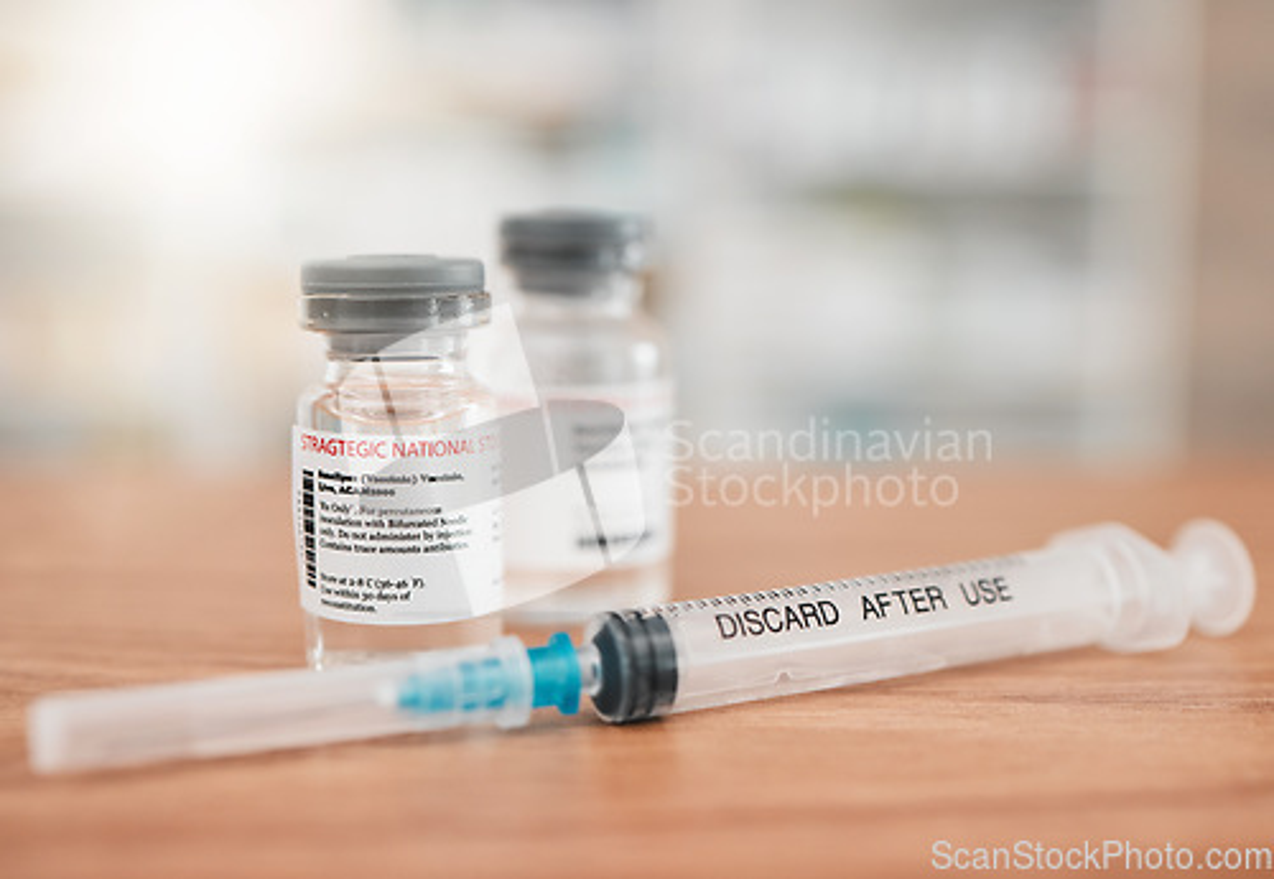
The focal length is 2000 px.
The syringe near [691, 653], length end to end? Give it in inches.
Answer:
about 4.8 inches
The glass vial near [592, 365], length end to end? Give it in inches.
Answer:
about 1.8 inches
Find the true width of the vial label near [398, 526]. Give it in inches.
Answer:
about 0.8 inches
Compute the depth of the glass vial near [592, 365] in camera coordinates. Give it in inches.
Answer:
about 9.4 inches
